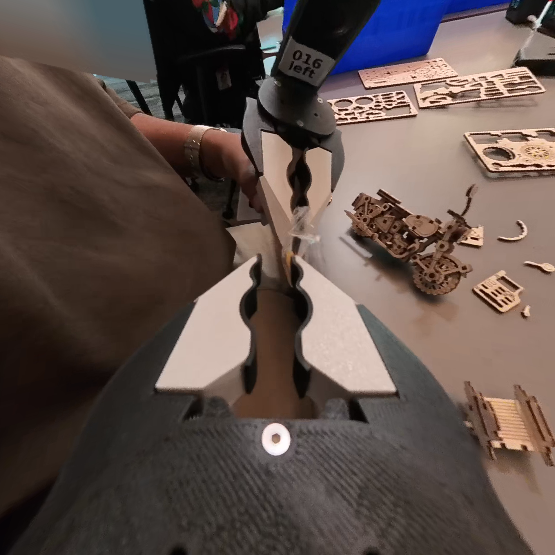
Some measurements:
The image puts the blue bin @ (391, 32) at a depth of 0.459 m.
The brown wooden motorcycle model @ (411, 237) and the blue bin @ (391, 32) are 0.518 m apart.
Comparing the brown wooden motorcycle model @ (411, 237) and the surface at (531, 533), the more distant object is the brown wooden motorcycle model @ (411, 237).
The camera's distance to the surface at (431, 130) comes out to 0.352 m.
